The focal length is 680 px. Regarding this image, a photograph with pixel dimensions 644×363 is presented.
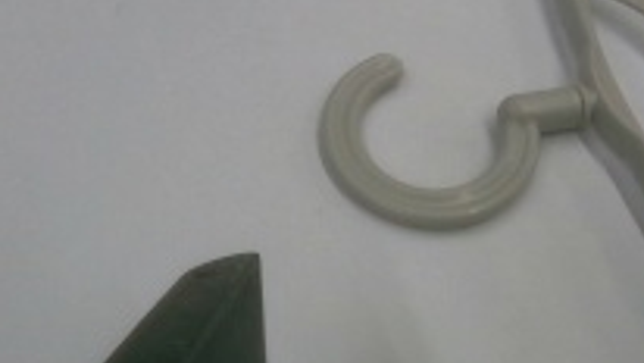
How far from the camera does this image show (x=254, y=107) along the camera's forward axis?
213 millimetres

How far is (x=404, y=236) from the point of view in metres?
0.190

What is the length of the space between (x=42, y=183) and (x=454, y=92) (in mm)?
124

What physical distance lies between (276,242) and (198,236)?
2.1 centimetres

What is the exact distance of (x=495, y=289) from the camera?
0.595ft

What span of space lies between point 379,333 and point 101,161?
9.2 cm

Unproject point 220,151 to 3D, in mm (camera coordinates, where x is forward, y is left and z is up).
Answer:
(204, 29, 8)

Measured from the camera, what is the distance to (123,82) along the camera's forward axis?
0.216m

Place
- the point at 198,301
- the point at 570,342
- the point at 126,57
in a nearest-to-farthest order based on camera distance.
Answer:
the point at 198,301
the point at 570,342
the point at 126,57

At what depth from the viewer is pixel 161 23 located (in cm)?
23.0

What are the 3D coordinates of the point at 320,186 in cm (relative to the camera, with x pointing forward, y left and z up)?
(19.9, 0.0, -0.2)

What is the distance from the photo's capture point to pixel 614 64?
230 millimetres

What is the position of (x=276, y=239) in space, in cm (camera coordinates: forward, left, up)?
(18.8, 1.2, -1.6)

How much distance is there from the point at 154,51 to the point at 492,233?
11.8 cm

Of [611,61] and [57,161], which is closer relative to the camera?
[57,161]

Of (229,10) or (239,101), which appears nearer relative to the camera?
(239,101)

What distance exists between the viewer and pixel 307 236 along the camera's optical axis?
0.621 ft

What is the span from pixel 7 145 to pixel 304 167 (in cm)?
8.3

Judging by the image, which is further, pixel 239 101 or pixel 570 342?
pixel 239 101

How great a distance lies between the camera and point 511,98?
8.17 inches

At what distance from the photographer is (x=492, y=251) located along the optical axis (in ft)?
0.617

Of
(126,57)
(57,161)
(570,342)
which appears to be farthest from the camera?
(126,57)

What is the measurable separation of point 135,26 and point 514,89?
122 mm
